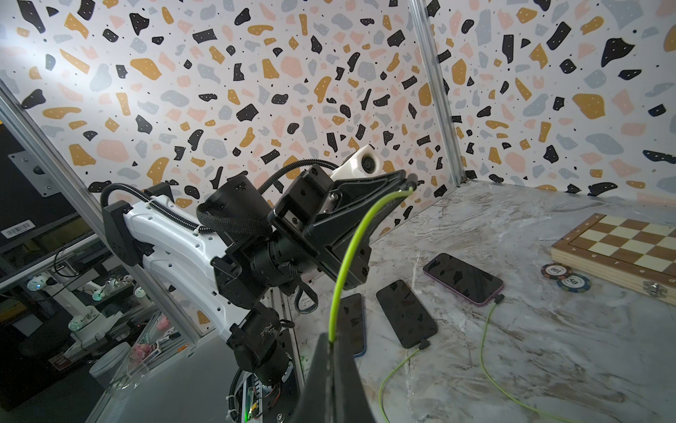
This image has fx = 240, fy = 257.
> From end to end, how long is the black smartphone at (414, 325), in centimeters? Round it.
Measured along its longest side, the black smartphone at (414, 325) is about 14 centimeters.
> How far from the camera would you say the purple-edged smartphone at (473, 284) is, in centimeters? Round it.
The depth of the purple-edged smartphone at (473, 284) is 46 centimeters.
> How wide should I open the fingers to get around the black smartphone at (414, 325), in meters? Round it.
To fit around the black smartphone at (414, 325), the fingers should spread 0.07 meters.
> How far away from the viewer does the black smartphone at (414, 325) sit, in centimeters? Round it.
The range from the camera to the black smartphone at (414, 325) is 44 centimeters.
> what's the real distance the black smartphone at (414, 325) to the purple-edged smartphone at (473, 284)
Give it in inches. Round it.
The 3D distance between the black smartphone at (414, 325) and the purple-edged smartphone at (473, 284) comes to 5 inches.
